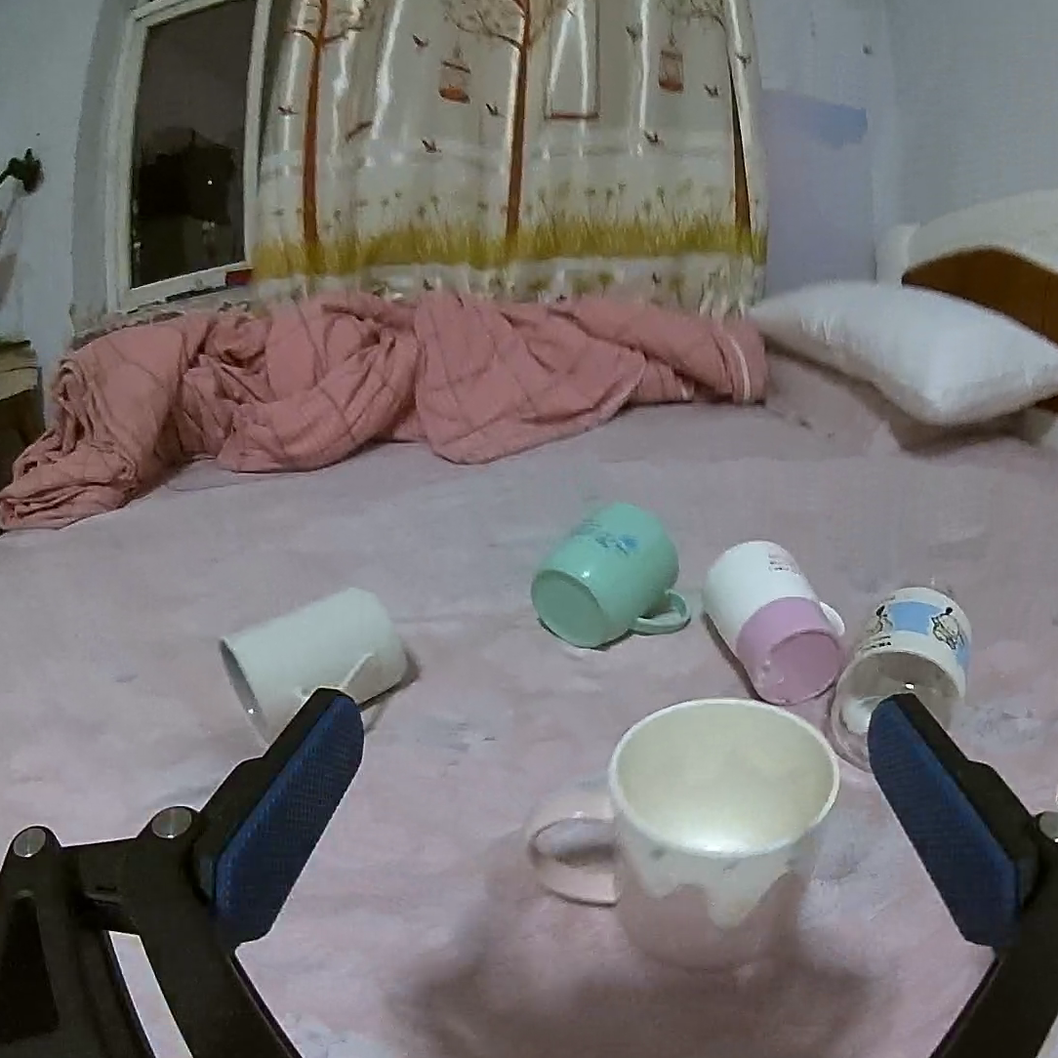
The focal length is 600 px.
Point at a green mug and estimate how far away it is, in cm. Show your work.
Pixel: (611, 576)
Edges: (531, 594), (677, 560)
Apparent size = sqrt((677 - 531)^2 + (594 - 560)^2) = 150 px
True size: about 11.6 cm
Depth = focal length * true size / apparent size = 600 * 11.6 / 150 = 46.4 cm
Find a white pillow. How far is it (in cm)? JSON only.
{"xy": [942, 355], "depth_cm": 81.4}
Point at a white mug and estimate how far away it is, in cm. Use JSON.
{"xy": [340, 642], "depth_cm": 34.1}
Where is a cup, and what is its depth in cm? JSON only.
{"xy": [713, 800], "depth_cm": 24.0}
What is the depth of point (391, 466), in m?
0.908
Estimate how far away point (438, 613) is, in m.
0.496
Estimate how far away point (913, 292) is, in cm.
97.2
